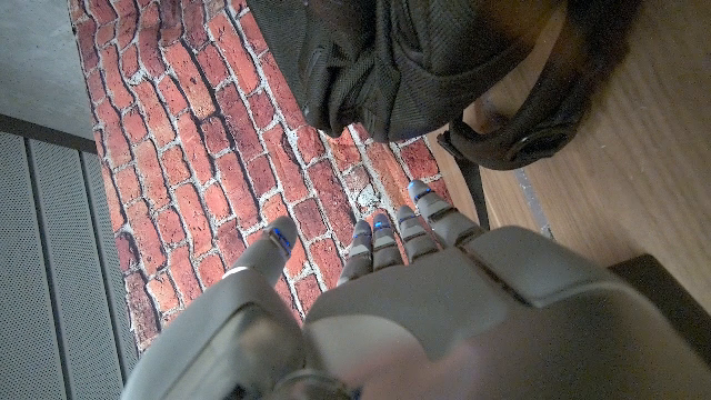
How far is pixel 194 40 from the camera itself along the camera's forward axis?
0.620 m

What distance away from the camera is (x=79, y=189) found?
1276 millimetres

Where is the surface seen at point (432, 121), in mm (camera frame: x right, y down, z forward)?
(44, -41, 130)

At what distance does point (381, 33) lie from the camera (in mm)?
110

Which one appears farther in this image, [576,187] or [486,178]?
[486,178]

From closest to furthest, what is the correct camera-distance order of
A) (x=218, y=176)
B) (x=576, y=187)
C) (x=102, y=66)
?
(x=576, y=187) < (x=218, y=176) < (x=102, y=66)

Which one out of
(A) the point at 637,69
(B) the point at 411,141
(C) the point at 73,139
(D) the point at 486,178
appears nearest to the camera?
(A) the point at 637,69

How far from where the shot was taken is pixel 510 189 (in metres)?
0.278

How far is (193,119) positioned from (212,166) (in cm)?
12.7

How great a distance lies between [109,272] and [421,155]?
5.408ft

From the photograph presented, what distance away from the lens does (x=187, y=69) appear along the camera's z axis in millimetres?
632

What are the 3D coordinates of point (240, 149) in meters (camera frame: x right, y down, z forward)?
(-0.272, -0.130, 0.615)

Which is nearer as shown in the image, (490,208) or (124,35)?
(490,208)

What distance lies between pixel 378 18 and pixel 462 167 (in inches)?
11.25

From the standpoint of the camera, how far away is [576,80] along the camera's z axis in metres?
0.128

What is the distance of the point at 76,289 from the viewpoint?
113.8 cm

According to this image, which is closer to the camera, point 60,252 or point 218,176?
point 218,176

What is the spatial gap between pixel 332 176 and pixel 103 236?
4.901 feet

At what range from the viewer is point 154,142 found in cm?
65.6

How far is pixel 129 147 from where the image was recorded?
0.667 m

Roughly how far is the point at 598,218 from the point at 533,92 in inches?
4.30

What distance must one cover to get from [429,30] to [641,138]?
139mm

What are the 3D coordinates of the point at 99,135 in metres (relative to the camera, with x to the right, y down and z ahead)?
(-0.697, -0.182, 0.688)
